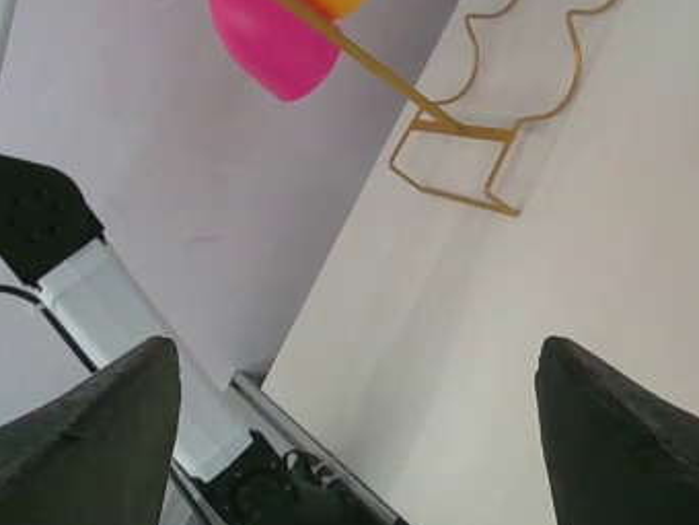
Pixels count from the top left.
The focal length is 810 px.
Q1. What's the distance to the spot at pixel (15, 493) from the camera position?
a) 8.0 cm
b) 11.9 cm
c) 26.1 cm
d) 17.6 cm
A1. a

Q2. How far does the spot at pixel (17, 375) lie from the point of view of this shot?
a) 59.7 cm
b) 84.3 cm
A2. b

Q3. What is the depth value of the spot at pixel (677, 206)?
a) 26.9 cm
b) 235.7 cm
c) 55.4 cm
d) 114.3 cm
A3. c

